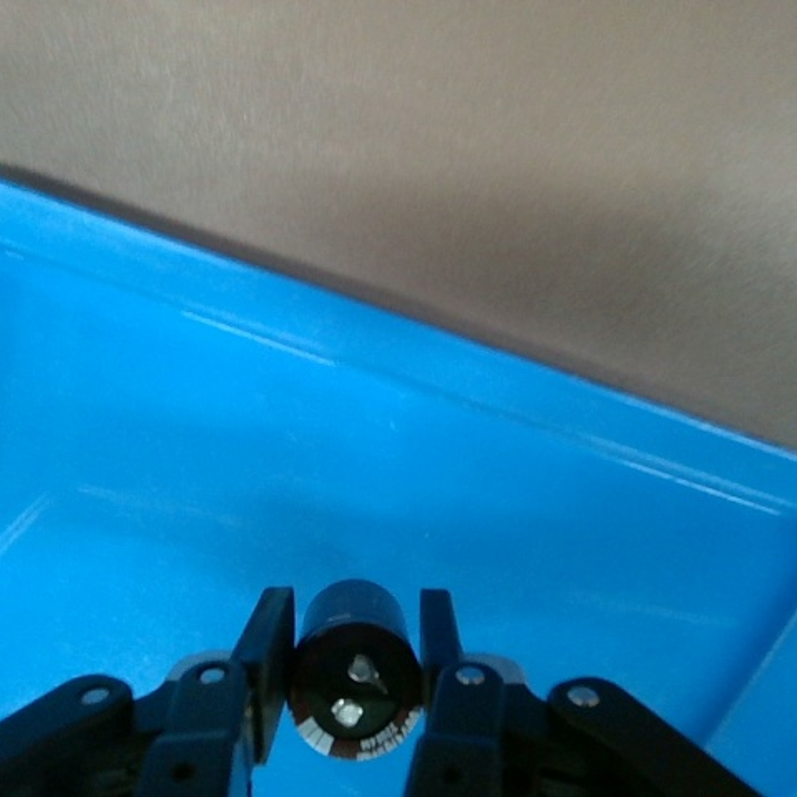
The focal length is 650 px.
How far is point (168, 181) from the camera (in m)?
0.171
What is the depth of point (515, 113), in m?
0.164
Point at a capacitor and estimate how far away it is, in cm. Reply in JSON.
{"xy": [354, 693], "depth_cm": 13.7}
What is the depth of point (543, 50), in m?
0.159
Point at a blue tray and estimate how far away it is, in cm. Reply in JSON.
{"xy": [127, 430], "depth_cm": 19.3}
